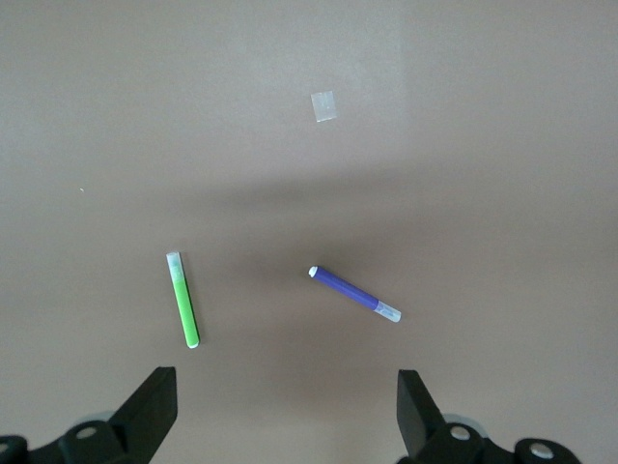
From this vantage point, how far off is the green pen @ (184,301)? 19.0 inches.
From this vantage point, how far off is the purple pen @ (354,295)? 18.7 inches.
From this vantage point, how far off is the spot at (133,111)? 16.6 inches.
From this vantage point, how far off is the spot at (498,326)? 19.4 inches.
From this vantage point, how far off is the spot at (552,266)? 18.5 inches.
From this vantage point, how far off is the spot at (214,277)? 18.8 inches.
